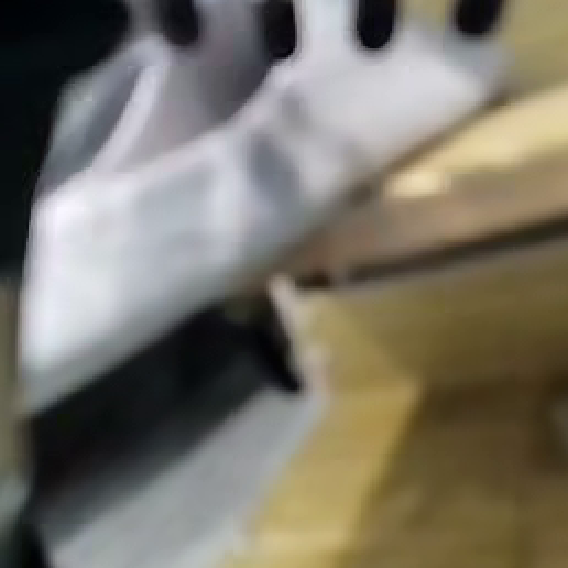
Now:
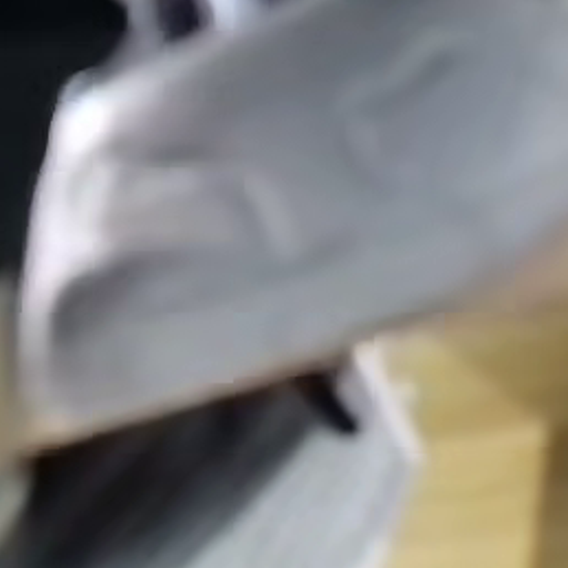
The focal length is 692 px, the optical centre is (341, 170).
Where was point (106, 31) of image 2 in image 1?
on the gripper
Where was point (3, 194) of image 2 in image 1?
on the gripper
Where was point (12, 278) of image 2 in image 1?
on the gripper
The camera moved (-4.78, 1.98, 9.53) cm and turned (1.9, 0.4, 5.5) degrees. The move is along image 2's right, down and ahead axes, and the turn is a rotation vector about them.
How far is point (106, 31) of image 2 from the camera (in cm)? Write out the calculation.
In image 1: it moves with the camera, so can't triangulate
Estimated depth: about 7.3 cm
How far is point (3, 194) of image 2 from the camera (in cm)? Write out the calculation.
In image 1: it moves with the camera, so can't triangulate
Estimated depth: about 7.9 cm
